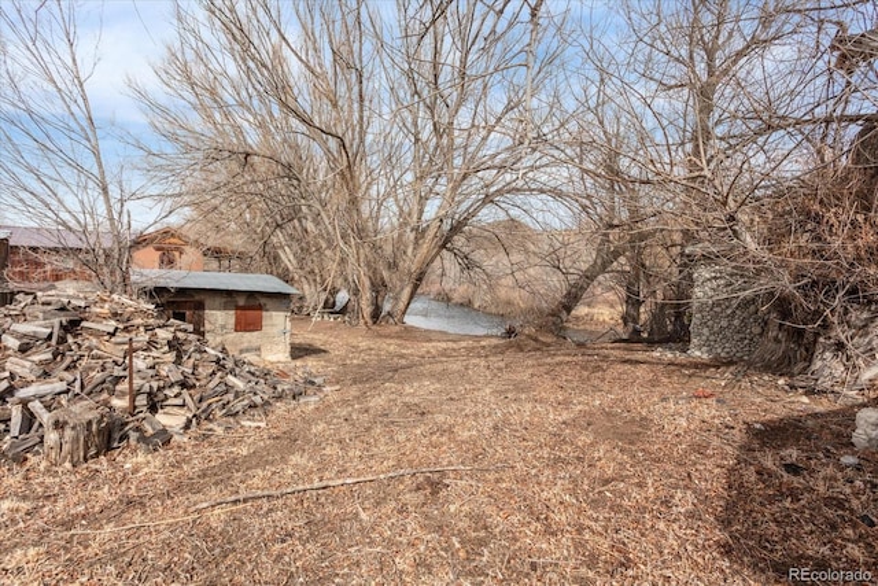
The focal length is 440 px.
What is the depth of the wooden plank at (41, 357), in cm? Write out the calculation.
Edges: (26, 359), (52, 351)
Physical size ≈ 33.0 cm
Size in pixels = √((52 − 26)² + (359 − 351)²) = 27 px
Depth = focal length × physical size ÷ size in pixels = 440 × 33.0 ÷ 27 = 537.8 cm
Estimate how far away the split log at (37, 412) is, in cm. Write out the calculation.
Edges: (28, 401), (46, 424)
Physical size ≈ 30.0 cm
Size in pixels = √((46 − 28)² + (424 − 401)²) = 29 px
Depth = focal length × physical size ÷ size in pixels = 440 × 30.0 ÷ 29 = 455.2 cm
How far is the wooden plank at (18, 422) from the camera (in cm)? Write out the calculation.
Edges: (19, 404), (15, 437)
Physical size ≈ 33.7 cm
Size in pixels = √((19 − 15)² + (437 − 404)²) = 33 px
Depth = focal length × physical size ÷ size in pixels = 440 × 33.7 ÷ 33 = 449.3 cm
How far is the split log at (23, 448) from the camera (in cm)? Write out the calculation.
Edges: (0, 458), (41, 435)
Physical size ≈ 46.0 cm
Size in pixels = √((41 − 0)² + (458 − 435)²) = 47 px
Depth = focal length × physical size ÷ size in pixels = 440 × 46.0 ÷ 47 = 430.6 cm
